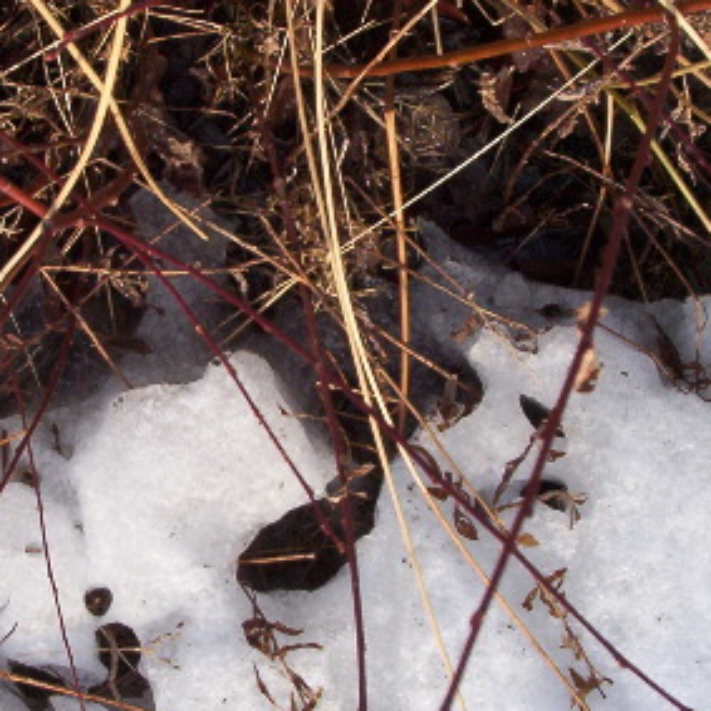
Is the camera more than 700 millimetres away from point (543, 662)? no
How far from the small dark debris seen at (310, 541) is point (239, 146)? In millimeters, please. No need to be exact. 141
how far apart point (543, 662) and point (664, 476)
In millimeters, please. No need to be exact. 79
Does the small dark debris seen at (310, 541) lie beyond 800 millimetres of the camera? no
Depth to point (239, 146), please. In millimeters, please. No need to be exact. 497
